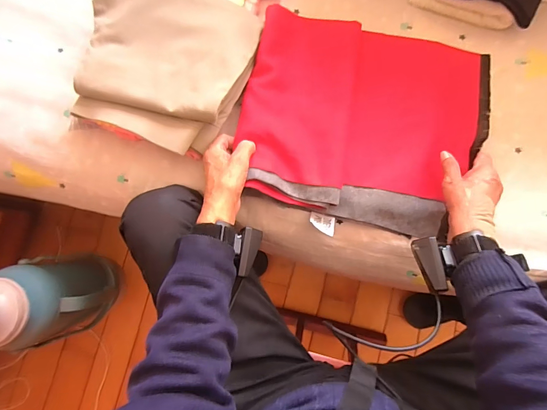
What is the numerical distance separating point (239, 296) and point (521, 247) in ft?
1.439

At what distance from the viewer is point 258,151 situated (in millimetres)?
499

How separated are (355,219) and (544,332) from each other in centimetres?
25.3

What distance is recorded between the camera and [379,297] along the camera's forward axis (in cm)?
88.6

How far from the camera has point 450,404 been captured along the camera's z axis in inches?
18.28

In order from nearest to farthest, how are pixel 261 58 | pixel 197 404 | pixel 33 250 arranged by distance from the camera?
pixel 197 404 → pixel 261 58 → pixel 33 250

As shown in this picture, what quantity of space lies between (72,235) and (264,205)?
2.261 feet

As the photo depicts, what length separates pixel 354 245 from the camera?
532mm

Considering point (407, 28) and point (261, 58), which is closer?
point (261, 58)

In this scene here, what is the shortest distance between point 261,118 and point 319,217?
177mm

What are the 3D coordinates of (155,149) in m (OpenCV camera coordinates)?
(-0.189, -0.090, 0.527)

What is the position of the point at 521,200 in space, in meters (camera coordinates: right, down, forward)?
(0.399, -0.008, 0.530)

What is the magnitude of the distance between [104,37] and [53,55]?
0.133 metres

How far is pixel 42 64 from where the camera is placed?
552 millimetres

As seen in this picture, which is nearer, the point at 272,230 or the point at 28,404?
the point at 272,230

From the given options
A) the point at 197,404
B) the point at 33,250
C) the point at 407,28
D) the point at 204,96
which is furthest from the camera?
the point at 33,250

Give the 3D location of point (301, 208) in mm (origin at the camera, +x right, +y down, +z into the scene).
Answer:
(44, 4, 517)

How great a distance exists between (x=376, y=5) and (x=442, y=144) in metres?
0.281

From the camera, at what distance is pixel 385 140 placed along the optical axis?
52.8cm

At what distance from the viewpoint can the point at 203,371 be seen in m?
0.338

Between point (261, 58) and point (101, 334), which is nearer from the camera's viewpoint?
point (261, 58)

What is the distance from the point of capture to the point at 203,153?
48.8 centimetres

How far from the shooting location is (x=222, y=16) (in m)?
0.506
